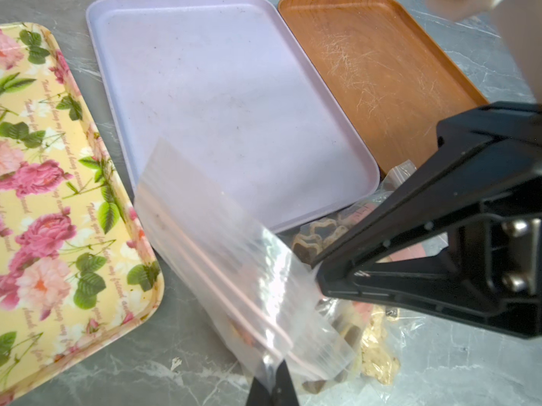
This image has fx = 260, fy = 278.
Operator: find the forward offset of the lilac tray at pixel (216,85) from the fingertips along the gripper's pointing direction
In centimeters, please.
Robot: Around 24.9 centimeters forward.
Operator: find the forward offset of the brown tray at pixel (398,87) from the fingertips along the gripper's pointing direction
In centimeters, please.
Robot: Around 31.6 centimeters forward.
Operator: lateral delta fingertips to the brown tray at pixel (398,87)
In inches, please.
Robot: Roughly 6.5 inches right for the brown tray at pixel (398,87).
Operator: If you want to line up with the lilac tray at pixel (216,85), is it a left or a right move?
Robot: Left!
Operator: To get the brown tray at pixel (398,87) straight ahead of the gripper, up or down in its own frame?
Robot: In the end effector's frame, the vertical direction toward the brown tray at pixel (398,87) is up.
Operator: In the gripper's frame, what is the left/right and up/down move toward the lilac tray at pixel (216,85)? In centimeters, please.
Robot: In gripper coordinates, pointing the fingers straight at the lilac tray at pixel (216,85) calls for a shift of 6.1 centimeters left and 9.0 centimeters up.
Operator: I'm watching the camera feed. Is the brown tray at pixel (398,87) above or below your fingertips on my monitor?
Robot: In the photo, the brown tray at pixel (398,87) is above the fingertips.
